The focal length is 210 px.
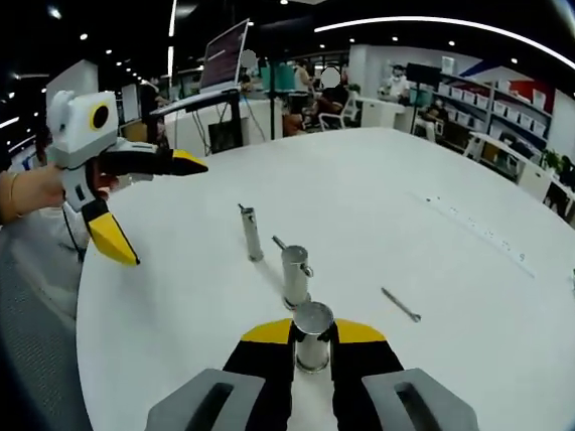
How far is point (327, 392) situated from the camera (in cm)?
11.5

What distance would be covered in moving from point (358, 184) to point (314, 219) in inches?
5.61

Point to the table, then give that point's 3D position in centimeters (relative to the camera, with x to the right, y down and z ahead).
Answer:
(440, 233), at (22.5, 2.4, 25.5)

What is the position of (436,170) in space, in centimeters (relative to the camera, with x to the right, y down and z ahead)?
(39.7, -12.7, 46.3)

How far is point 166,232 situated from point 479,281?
0.43 metres

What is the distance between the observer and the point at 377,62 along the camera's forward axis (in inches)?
165.72

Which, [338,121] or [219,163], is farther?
[338,121]

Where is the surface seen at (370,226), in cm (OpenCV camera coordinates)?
(11.3, 1.4, 27.6)

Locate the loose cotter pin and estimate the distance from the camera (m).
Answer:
(398, 303), 0.173 m

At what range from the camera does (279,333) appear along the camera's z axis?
0.283 feet

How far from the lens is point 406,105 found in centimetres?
323.3

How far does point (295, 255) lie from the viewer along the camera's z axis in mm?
148

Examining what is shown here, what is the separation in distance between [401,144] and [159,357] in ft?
2.67

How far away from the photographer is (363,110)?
307.8cm

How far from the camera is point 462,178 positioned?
0.43 metres

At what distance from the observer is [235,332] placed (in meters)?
0.16

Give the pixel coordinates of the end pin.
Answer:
(254,233)

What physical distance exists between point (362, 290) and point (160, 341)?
20.3 centimetres

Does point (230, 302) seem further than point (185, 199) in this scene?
No

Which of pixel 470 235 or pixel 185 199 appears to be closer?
pixel 470 235
